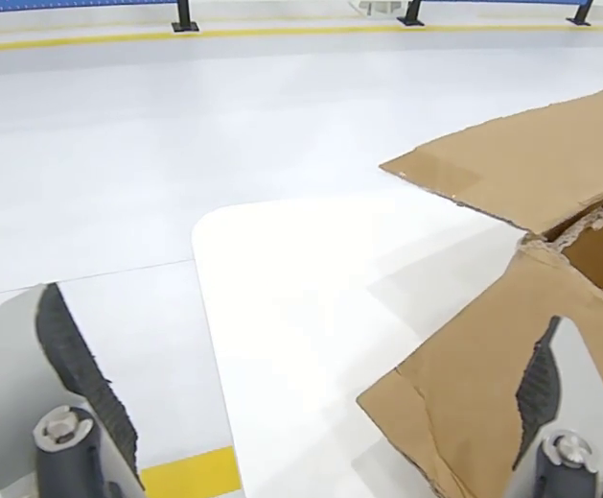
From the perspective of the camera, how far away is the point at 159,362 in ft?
3.601

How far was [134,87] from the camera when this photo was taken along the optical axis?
82.37 inches

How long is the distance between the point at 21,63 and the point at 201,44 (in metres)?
0.862

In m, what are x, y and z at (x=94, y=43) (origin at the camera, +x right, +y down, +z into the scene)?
(-1.048, -1.036, 2.426)

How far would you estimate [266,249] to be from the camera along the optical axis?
436mm

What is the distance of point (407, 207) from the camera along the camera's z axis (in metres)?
0.510

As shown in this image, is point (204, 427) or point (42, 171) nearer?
point (204, 427)

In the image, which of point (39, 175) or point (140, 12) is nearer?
point (39, 175)

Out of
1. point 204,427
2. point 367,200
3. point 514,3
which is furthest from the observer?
point 514,3

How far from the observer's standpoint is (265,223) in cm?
46.5

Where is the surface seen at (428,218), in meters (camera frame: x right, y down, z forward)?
(0.137, -0.033, 0.500)

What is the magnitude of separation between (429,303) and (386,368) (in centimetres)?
8.6

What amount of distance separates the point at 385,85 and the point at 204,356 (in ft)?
5.743

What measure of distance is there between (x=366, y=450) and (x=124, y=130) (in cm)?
180.3

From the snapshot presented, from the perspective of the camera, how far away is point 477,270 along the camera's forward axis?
444 mm

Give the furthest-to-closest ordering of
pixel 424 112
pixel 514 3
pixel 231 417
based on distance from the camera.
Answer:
pixel 514 3, pixel 424 112, pixel 231 417

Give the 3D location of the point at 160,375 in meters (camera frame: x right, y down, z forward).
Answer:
(-0.335, 0.299, 1.072)

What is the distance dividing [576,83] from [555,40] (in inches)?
29.47

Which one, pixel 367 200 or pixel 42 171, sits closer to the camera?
pixel 367 200

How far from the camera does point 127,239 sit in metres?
1.390

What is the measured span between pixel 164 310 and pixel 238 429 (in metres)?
0.970

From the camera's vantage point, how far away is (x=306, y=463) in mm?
281

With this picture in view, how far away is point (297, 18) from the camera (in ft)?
9.502
